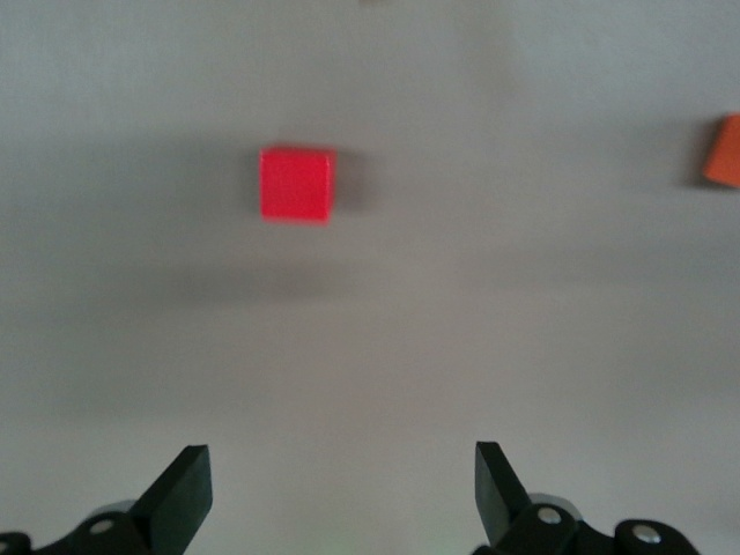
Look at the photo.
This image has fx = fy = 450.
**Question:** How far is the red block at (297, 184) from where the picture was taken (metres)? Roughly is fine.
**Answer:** Approximately 0.32 metres.

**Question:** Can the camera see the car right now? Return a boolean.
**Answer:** False

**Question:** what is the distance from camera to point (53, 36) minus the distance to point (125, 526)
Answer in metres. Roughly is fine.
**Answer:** Approximately 0.22 metres.

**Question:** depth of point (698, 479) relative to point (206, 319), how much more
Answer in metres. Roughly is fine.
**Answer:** Approximately 0.08 metres.

